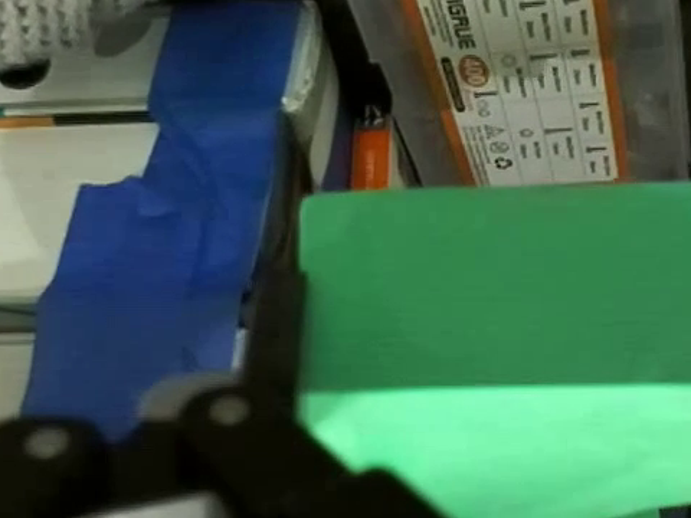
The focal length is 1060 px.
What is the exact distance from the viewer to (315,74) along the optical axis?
13.86 inches

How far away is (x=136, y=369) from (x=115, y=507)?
196 millimetres

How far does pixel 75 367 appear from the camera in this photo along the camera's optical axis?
0.307 m

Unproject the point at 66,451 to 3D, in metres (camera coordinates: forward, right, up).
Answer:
(0.109, -0.028, -0.020)

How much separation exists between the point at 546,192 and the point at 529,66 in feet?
0.653

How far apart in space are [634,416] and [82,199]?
237 millimetres

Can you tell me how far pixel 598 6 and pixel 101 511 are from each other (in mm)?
258

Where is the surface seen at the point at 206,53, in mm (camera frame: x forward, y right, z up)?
(359, -48, 70)

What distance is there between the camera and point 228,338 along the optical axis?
304mm

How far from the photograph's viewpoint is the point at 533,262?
150 millimetres

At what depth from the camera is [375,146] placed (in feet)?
1.284

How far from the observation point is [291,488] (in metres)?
0.102

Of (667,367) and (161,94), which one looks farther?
(161,94)

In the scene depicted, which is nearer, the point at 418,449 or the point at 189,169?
the point at 418,449

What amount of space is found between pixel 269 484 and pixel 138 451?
0.022m

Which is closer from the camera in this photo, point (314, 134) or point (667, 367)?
point (667, 367)

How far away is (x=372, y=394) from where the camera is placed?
13.9 cm

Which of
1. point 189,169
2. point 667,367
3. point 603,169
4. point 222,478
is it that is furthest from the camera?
point 603,169

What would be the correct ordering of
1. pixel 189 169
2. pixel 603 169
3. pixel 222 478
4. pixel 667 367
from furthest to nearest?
pixel 603 169 > pixel 189 169 > pixel 667 367 > pixel 222 478

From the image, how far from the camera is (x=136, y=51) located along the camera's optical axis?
37.2cm

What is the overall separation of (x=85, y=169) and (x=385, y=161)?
10.8 centimetres

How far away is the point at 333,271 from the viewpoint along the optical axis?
0.152 metres

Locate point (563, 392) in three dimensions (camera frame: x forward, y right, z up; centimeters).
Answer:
(13.8, 2.8, -1.7)
